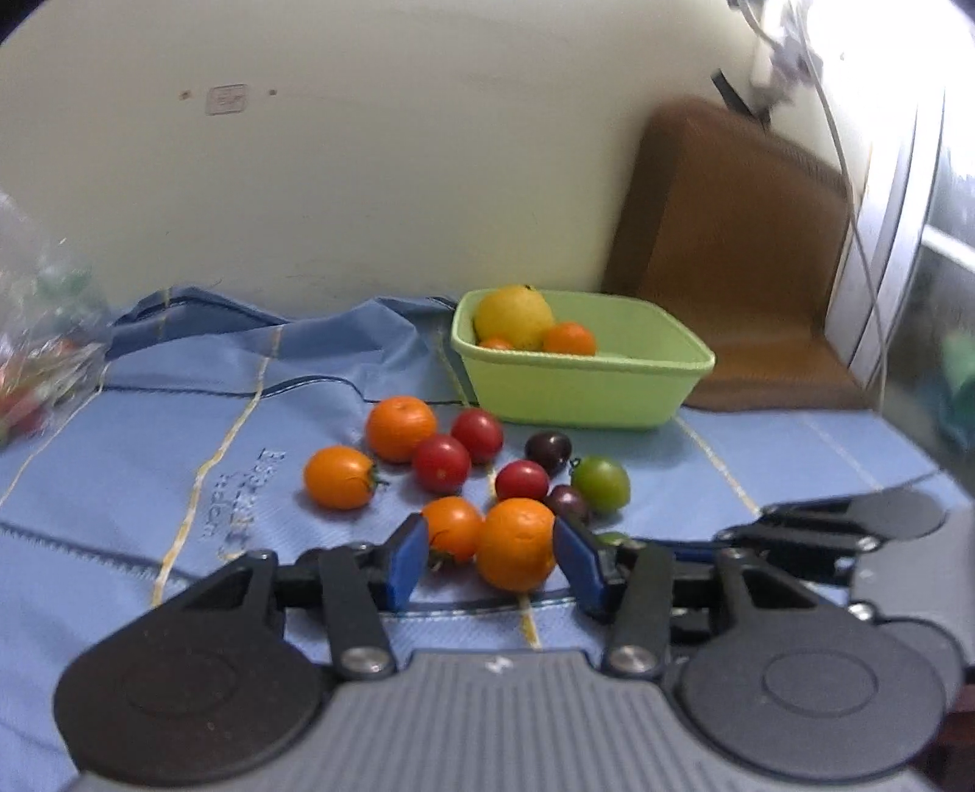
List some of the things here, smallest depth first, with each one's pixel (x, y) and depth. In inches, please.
- orange tomato: [515, 552]; 6.5 in
- orange tomato: [455, 526]; 6.9 in
- orange tomato: [339, 477]; 7.6 in
- dark purple cherry tomato: [563, 500]; 8.0 in
- red cherry tomato: [519, 478]; 8.3 in
- red cherry tomato: [441, 464]; 8.4 in
- green cherry tomato: [604, 484]; 8.5 in
- orange tomato: [395, 426]; 9.0 in
- red cherry tomato: [476, 429]; 9.4 in
- dark purple cherry tomato: [552, 450]; 9.4 in
- light green plastic basket: [647, 362]; 9.9 in
- orange tomato: [565, 337]; 13.1 in
- yellow lemon: [520, 315]; 13.3 in
- brown wooden board: [727, 225]; 15.1 in

